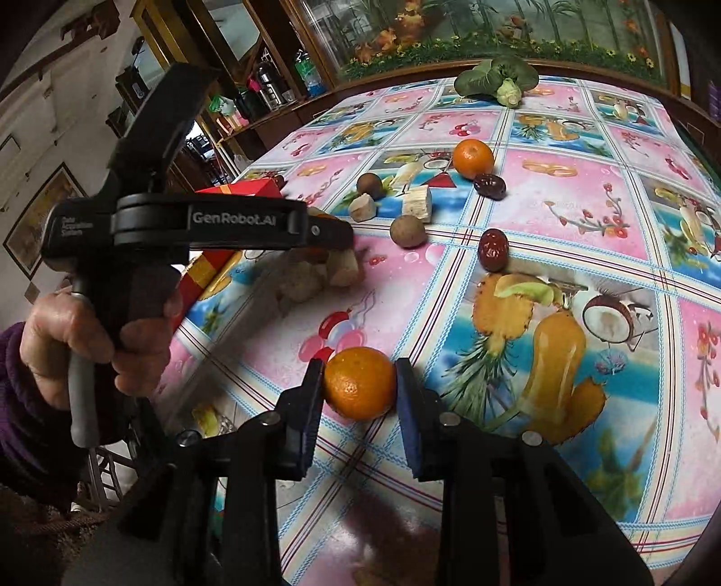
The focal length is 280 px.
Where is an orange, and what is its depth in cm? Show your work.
Position in the image: (359, 379)
Opposite edges: (360, 346), (360, 420)
Size in the image = 420 - 346 = 74 px
True size ~ 3.0 cm
Depth = focal length * true size / size in the image = 280 * 3.0 / 74 = 11.4 cm
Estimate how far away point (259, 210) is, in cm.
10.5
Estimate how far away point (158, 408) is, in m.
0.177
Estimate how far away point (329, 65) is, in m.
1.130
